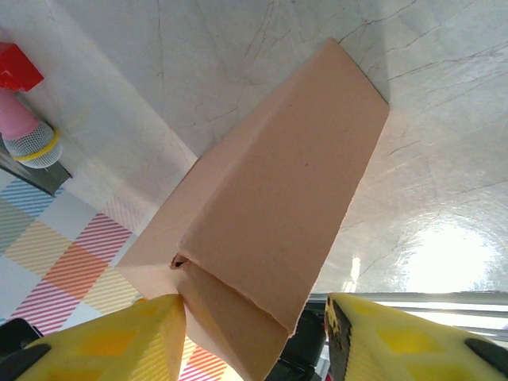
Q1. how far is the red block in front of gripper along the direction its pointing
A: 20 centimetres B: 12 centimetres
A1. A

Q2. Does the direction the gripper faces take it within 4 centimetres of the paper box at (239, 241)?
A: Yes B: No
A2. A

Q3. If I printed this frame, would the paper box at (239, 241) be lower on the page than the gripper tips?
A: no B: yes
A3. A

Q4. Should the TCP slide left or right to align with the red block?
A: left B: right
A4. A

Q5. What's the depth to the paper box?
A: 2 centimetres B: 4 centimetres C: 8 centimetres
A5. C

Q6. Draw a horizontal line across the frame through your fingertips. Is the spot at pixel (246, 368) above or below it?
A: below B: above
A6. A

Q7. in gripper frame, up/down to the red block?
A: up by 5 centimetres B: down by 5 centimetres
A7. A

